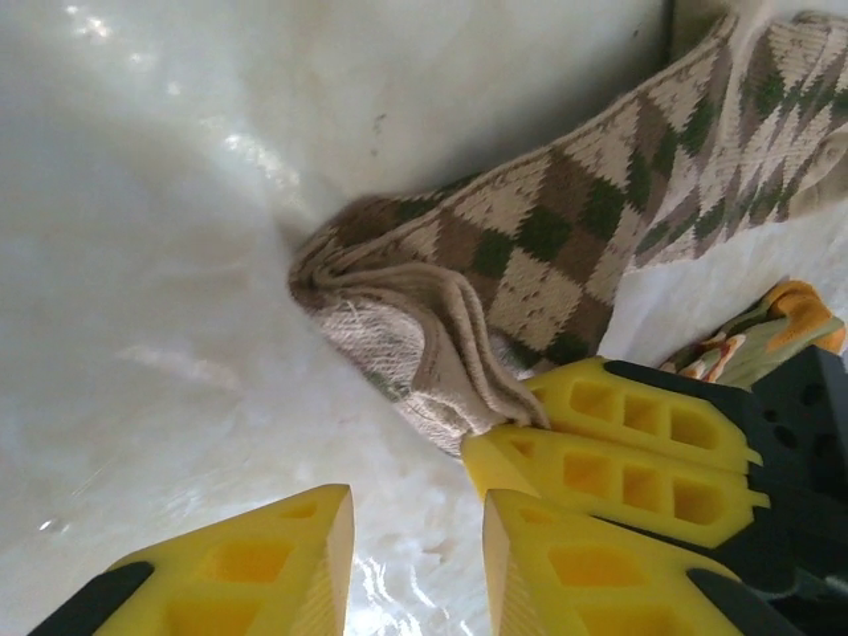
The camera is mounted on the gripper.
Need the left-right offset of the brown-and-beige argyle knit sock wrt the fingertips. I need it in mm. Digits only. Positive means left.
-20
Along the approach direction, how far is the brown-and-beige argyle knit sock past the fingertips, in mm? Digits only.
49
